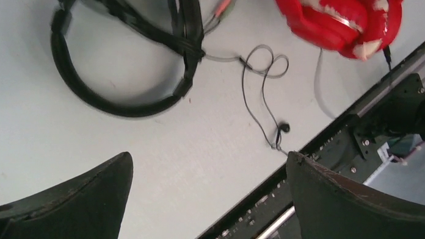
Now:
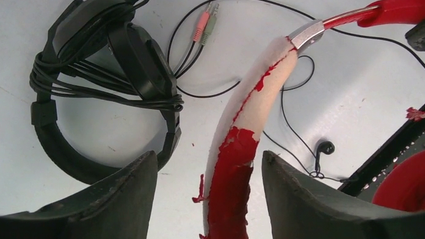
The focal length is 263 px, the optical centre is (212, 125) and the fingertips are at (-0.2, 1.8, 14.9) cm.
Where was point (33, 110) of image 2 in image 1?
[55, 17]
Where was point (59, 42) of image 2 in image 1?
out of view
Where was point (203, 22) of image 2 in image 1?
[225, 4]
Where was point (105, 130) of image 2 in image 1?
[110, 64]
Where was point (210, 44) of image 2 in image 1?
[223, 23]
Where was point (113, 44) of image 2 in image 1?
out of view
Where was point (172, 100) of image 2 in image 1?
[199, 48]
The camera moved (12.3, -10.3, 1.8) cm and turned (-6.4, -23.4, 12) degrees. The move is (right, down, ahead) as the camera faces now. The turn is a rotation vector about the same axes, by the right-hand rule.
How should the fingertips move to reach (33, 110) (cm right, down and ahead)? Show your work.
Match in image 1: (55, 17)
Lens distortion: small
Corrected for the turn = (55, 17) rotated by (6.4, 23.4, -12) degrees = (155, 22)
Disparity in x = 155 - 33 = 122 px
Pixels from centre = 155 - 212 = -57 px
Depth = (focal length × move right - pixels from centre × move ahead) / disparity = (263 × 12.3 - (-57) × 1.8) / 122 = (3234.9 - (-102.6)) / 122 = 3337.5 / 122 = 27.4 cm
Right of the camera = (x - centre x) × depth / focal length = (33 - 212) × 27.4 / 263 = -18.6 cm
Down from the camera = (y - centre y) × depth / focal length = (110 - 125) × 27.4 / 263 = -1.6 cm
From the fingertips = (right, down, depth) - fingertips = (-18.6, -1.6, 27.4) - (-0.2, 1.8, 14.9) = (-18.4, -3.4, 12.5) cm
Is that point where the fingertips would close? no
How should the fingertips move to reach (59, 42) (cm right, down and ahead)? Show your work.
Match in image 1: out of view, so can't triangulate
Estimated depth ≈ 23.7 cm
Right of the camera = (x - centre x) × depth / focal length = (59 - 212) × 23.7 / 263 = -13.8 cm
Down from the camera = (y - centre y) × depth / focal length = (42 - 125) × 23.7 / 263 = -7.5 cm
From the fingertips = (right, down, depth) - fingertips = (-13.8, -7.5, 23.7) - (-0.2, 1.8, 14.9) = (-13.6, -9.3, 8.8) cm
Is that point where the fingertips would close? no
